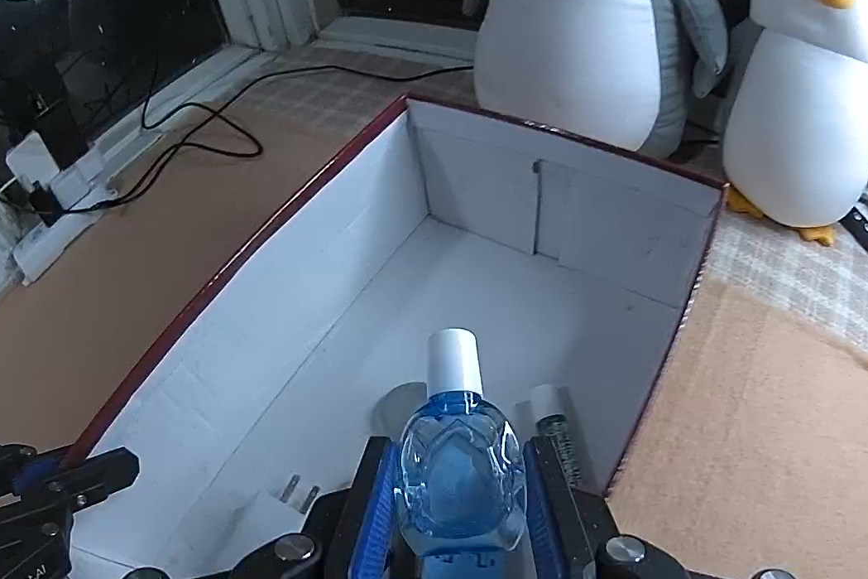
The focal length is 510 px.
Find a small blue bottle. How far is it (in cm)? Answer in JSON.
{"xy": [462, 467], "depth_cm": 11.5}
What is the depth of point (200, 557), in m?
0.235
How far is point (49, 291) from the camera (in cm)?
37.3
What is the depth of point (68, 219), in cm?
39.7
